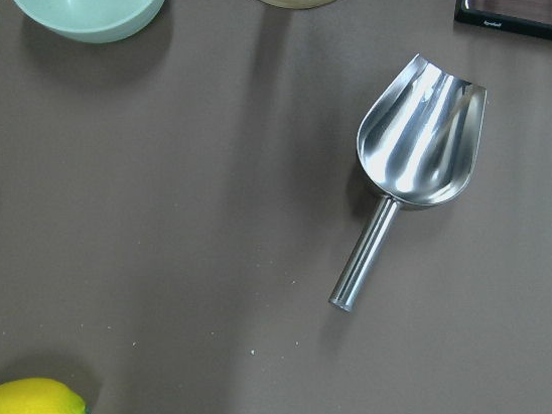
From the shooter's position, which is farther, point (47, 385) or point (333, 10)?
point (333, 10)

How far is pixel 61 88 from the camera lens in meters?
0.422

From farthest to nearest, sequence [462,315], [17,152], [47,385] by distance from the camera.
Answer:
[17,152], [462,315], [47,385]

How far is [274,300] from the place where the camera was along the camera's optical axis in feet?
1.275

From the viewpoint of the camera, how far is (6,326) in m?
0.388

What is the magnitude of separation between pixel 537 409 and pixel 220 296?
27.7 centimetres

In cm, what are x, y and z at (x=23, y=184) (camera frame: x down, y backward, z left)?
(-1.9, -40.7, 21.6)

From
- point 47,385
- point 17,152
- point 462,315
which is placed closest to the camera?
point 47,385

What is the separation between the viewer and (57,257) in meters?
0.397

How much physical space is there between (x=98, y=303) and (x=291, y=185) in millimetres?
189

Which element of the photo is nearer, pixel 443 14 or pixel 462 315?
pixel 462 315

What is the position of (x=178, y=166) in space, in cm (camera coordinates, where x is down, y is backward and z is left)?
(-3.5, -40.8, 8.4)

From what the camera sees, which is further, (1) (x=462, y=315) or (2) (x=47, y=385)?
(1) (x=462, y=315)

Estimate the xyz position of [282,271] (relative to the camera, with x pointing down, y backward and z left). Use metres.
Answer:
(0.054, -0.392, -0.006)

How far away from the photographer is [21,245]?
0.399 meters

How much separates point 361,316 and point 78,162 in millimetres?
276

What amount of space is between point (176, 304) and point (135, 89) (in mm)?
193

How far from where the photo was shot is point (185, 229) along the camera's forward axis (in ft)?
1.310

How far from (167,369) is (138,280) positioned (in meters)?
0.076

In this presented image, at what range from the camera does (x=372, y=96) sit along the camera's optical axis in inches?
16.42

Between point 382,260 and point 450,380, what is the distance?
11.2 centimetres

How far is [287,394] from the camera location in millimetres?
376

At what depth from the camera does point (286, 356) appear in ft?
1.251
